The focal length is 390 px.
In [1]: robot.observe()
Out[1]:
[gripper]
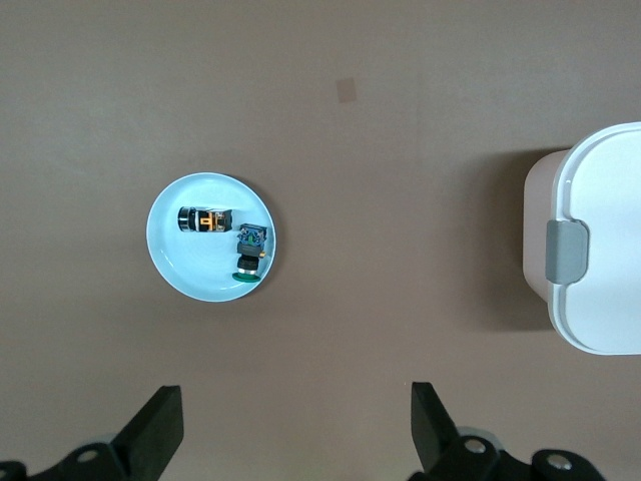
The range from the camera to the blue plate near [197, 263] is 568 mm.
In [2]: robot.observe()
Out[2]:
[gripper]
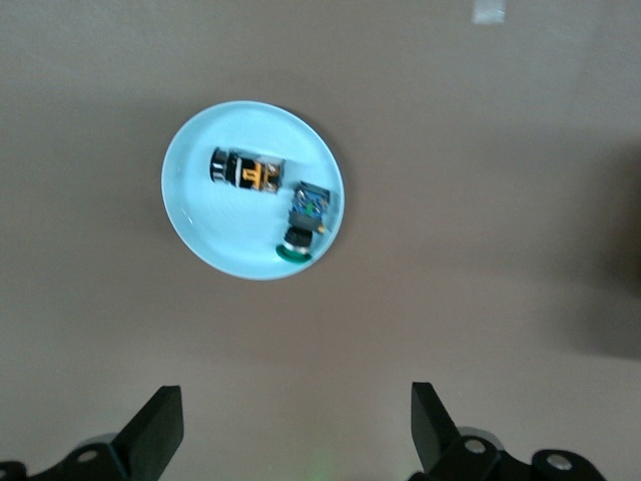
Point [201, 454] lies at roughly 583 mm from the camera.
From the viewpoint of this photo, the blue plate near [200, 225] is 424 mm away.
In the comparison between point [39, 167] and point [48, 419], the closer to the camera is point [39, 167].
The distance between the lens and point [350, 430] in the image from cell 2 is 541 mm.
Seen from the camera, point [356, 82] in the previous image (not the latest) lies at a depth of 507 mm.
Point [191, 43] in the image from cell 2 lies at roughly 355 mm from the camera.
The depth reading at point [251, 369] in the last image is 508 mm.
